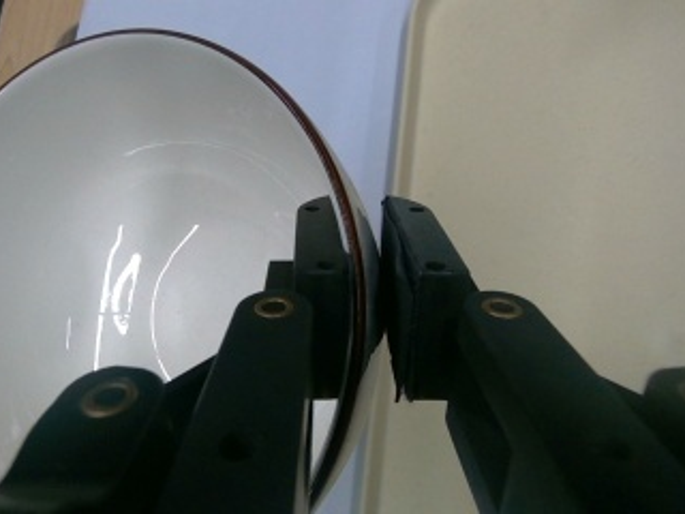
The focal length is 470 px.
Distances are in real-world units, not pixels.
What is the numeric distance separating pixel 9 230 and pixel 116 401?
0.130m

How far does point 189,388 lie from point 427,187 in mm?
196

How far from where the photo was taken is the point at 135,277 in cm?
16.6

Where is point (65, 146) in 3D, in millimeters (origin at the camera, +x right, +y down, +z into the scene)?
(-91, -36, 149)

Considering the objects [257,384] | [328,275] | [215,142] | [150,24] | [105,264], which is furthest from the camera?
[150,24]

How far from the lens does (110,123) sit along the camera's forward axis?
0.146m

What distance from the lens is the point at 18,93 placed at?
133 millimetres

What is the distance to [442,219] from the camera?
0.788ft

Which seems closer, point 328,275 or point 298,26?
point 328,275

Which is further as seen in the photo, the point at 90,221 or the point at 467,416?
the point at 90,221

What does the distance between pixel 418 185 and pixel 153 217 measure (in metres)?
0.137

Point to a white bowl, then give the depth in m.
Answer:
[123, 279], 0.167 m

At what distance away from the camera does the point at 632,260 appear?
21.9cm

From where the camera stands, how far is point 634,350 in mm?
214

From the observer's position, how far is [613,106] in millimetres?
230

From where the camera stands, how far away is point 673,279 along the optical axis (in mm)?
214

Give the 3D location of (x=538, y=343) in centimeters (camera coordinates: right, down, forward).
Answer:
(2.8, 1.3, 6.8)

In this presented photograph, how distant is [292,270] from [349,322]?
0.016 m
